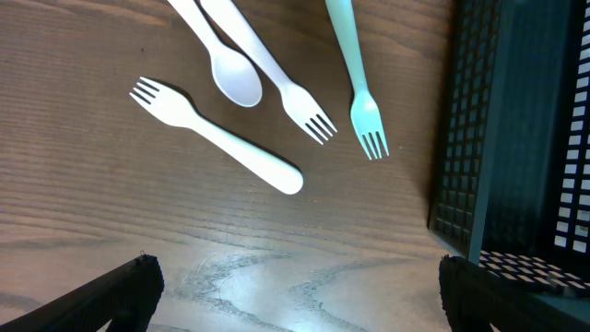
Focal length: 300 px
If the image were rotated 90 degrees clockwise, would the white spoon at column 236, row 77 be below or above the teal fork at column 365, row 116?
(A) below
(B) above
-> (B)
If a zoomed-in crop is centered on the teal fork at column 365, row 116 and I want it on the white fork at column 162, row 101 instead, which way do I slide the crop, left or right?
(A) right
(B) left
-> (B)
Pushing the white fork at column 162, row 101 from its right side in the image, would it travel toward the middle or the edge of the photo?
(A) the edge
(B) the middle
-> (A)
